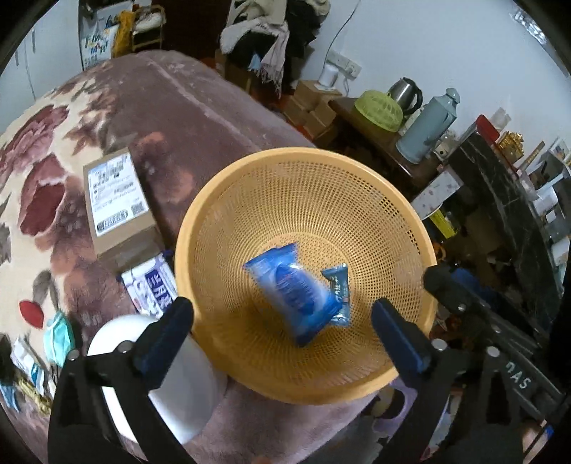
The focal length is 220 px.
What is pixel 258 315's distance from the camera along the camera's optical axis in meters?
0.248

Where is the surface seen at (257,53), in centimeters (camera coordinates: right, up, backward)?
(-17.0, 113.9, -99.4)

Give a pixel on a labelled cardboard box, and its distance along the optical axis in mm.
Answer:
[118, 203], 210 mm

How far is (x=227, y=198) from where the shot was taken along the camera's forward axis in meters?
0.228

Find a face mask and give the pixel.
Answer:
(59, 339)

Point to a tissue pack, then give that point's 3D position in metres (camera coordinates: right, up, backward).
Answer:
(153, 288), at (-0.158, -0.061, -0.227)

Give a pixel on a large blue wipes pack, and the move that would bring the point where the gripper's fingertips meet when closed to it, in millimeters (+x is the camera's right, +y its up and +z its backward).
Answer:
[296,288], offset (12, -17, -93)

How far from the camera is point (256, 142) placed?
1.195 feet

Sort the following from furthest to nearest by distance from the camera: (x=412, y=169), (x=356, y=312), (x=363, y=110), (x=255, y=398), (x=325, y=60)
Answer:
(x=325, y=60) → (x=363, y=110) → (x=412, y=169) → (x=356, y=312) → (x=255, y=398)

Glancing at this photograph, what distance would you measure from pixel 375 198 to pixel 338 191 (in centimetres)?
5.1

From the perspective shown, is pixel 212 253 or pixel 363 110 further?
pixel 363 110

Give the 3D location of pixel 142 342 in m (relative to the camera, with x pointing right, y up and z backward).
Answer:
(-0.058, -0.042, -0.068)

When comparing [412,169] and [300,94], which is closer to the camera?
[412,169]

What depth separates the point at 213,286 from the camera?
0.685 feet

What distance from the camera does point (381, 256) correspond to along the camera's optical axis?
0.930 feet

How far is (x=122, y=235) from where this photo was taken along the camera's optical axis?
19.6cm

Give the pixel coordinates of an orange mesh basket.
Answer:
(221,199)

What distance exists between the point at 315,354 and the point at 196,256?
0.158 metres

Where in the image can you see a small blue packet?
[338, 292]

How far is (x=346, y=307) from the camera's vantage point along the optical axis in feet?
0.852

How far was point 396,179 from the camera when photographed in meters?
0.849

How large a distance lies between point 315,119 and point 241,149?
107.1 cm

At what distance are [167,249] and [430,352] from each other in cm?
30.0
